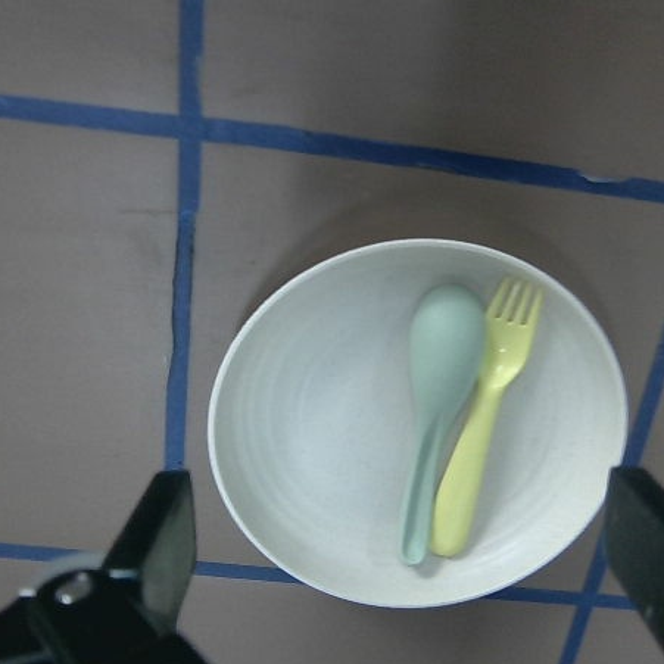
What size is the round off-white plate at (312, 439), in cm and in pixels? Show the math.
Physical span ≈ 19.9 cm
Opposite edges: (209, 422), (626, 422)
Span in pixels = 626 - 209 = 417 px
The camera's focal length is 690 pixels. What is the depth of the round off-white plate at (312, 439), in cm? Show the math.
Depth = focal length · physical span / span in pixels = 690 · 19.9 / 417 = 32.9 cm
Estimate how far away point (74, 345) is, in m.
0.333
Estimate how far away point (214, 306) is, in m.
0.329
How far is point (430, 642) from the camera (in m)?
0.410
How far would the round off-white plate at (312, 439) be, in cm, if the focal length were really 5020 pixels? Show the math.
Depth = focal length · physical span / span in pixels = 5020 · 19.9 / 417 = 239.6 cm
